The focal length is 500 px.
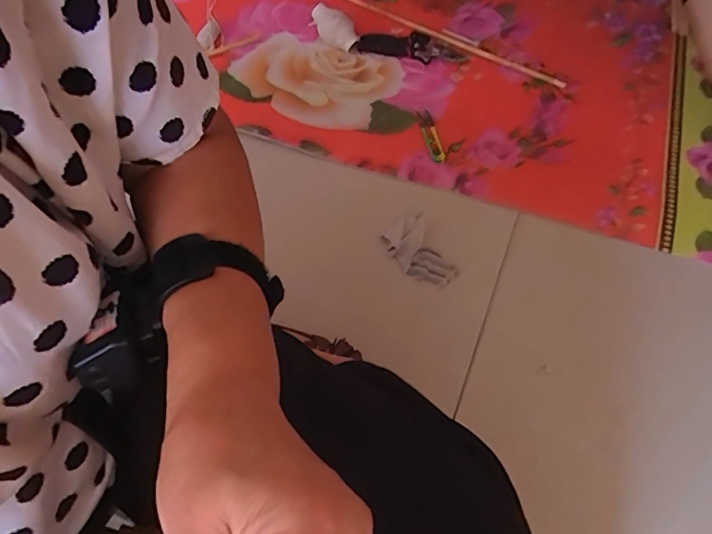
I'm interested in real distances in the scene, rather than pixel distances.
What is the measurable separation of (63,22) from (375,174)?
66.6cm

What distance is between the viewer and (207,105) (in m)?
0.31

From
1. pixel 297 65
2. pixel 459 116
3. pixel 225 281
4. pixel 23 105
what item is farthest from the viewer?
pixel 459 116

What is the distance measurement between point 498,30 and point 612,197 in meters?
0.44

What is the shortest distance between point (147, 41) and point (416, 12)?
3.234ft

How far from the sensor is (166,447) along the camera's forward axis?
0.20 meters

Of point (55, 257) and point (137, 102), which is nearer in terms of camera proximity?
point (55, 257)

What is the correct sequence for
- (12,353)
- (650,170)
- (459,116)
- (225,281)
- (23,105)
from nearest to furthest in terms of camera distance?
(23,105)
(12,353)
(225,281)
(650,170)
(459,116)

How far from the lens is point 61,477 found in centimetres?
30.3

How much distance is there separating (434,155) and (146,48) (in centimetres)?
66.0

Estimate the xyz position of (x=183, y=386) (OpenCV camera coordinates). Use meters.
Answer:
(-0.075, 0.052, 0.215)

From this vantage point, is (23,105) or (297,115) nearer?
(23,105)

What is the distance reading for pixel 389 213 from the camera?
2.717ft

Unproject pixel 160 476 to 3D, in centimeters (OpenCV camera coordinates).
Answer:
(-7.5, 8.1, 19.1)

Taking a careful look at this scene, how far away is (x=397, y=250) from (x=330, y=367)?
420 millimetres

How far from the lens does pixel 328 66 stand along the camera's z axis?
97.2 centimetres

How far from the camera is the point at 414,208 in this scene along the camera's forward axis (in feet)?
2.70

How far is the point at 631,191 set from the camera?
2.733 feet

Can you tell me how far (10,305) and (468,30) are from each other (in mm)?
1120

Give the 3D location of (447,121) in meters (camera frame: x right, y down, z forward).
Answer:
(0.200, -0.318, 1.082)

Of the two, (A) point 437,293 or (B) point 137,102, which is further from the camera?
(A) point 437,293

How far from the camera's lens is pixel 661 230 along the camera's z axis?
2.642 feet

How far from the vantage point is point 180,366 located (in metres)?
0.22
